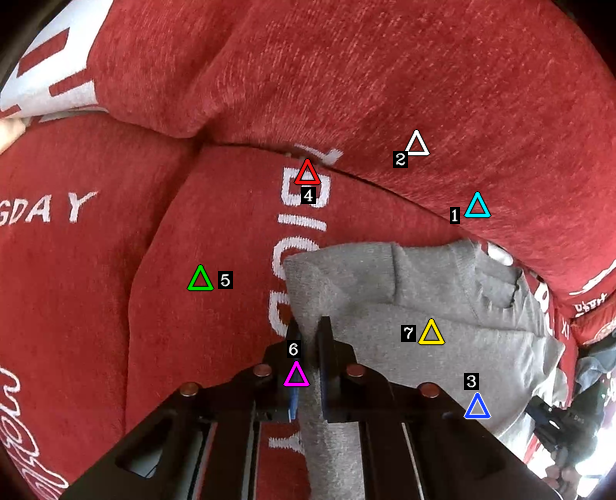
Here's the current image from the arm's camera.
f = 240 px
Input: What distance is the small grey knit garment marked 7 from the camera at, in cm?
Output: 14.5 cm
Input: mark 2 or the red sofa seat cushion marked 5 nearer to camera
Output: mark 2
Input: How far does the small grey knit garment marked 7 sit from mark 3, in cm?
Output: 11.9 cm
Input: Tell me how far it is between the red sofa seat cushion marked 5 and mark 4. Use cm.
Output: 10.2 cm
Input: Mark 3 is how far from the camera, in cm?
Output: 15.3 cm
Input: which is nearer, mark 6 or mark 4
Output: mark 6
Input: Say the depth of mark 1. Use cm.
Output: 13.9 cm
